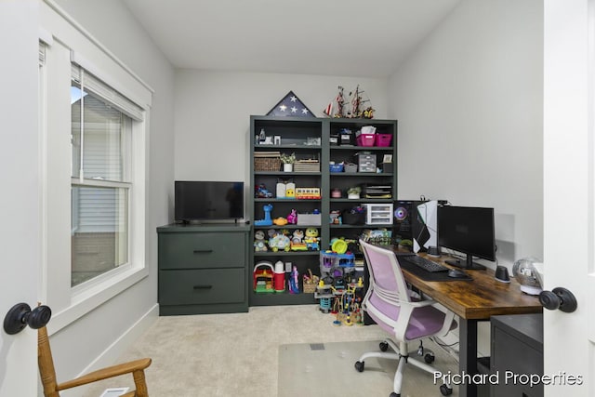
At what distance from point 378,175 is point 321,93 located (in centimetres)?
129

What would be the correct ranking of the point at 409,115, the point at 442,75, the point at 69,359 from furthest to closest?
the point at 409,115
the point at 442,75
the point at 69,359

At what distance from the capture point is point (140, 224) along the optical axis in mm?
2404

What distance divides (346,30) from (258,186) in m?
1.84

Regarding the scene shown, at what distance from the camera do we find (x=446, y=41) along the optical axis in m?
2.27

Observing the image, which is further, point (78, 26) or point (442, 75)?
point (442, 75)

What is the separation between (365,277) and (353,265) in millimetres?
408

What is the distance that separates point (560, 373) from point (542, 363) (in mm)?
102

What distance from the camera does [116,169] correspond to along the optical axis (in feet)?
7.22

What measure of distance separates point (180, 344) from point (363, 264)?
1.93 metres

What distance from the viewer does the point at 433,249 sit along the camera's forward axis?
2129 mm

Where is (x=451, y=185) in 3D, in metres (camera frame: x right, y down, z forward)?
(1.31, -0.11, 2.23)

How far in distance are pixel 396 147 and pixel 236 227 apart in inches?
82.7

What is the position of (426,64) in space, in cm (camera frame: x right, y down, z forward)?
(127, -132, 257)

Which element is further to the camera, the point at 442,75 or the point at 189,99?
the point at 189,99

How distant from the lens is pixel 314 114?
3.36 metres

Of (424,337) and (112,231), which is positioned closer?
(424,337)

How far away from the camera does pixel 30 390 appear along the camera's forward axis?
0.68 meters

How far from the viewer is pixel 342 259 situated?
298 centimetres

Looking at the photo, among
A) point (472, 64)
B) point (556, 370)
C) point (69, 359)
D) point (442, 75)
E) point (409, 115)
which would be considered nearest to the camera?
point (556, 370)

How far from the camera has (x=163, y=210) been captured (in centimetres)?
286

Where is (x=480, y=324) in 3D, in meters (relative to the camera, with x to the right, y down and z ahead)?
(1.32, 0.91, 1.89)

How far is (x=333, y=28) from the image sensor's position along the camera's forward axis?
2402 millimetres
